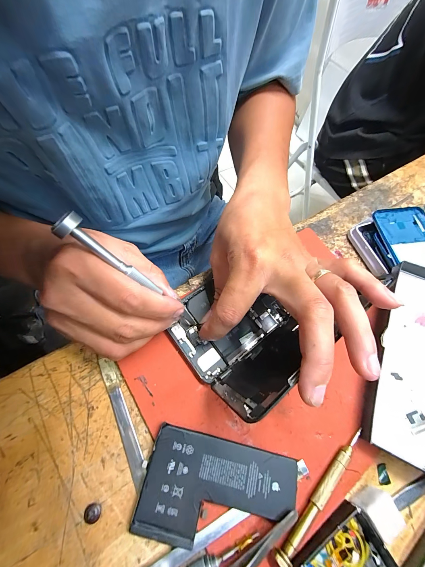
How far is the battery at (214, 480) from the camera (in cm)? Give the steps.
Opposite edges: (146, 467), (293, 509)
Physical size ≈ 10.7 cm
Apparent size = √((293 − 146)² + (509 − 467)²) = 153 px
Focal length ≈ 230 px
Distance = focal length × physical size / apparent size = 230 × 10.7 / 153 = 16.1 cm
